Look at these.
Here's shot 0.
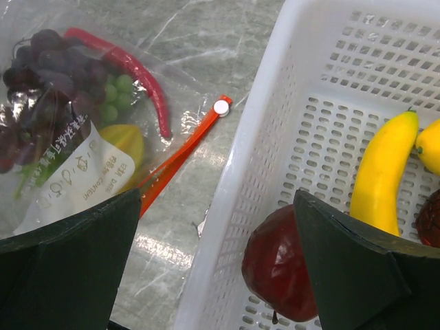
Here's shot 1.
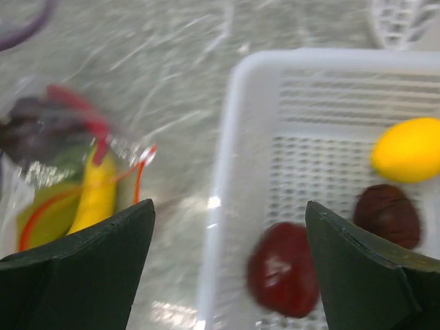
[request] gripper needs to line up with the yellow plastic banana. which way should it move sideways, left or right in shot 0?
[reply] Right.
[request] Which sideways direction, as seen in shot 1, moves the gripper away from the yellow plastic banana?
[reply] Right.
